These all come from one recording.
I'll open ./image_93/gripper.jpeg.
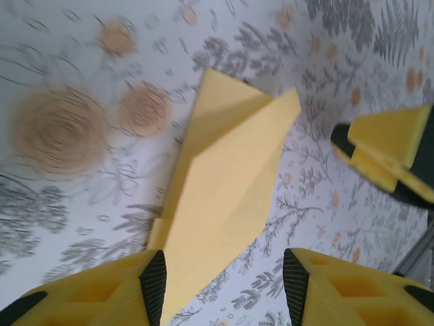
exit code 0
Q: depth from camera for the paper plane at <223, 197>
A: The paper plane at <223, 197> sits about 16.6 centimetres away.
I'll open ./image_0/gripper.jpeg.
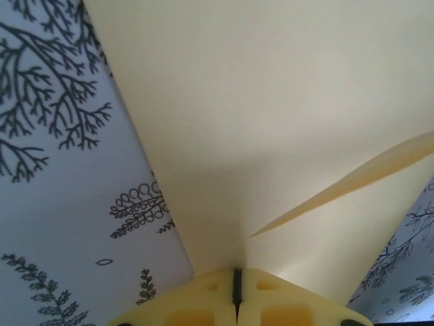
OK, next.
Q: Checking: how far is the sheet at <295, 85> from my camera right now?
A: Roughly 7.6 centimetres from the viewpoint.
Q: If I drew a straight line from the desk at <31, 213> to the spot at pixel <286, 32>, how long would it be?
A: Close to 6.2 centimetres.
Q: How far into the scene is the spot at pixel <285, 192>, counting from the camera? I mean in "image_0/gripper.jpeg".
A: It's about 8.8 centimetres away.
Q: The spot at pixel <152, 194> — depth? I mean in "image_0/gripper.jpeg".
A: Approximately 7.2 centimetres.
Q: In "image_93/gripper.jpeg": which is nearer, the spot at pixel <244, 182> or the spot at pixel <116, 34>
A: The spot at pixel <116, 34> is closer to the camera.
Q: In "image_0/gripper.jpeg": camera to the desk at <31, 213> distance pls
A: Roughly 6.3 centimetres.
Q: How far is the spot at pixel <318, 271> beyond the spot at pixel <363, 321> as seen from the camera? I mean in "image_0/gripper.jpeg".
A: Depth difference is 4.5 centimetres.
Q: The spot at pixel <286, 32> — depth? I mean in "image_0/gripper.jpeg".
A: Close to 7.0 centimetres.
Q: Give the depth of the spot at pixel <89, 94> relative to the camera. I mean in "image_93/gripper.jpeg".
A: About 12.9 centimetres from the camera.
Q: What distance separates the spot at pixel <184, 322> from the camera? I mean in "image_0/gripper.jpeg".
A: Roughly 7.3 centimetres.
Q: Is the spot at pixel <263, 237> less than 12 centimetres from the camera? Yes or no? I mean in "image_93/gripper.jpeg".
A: No
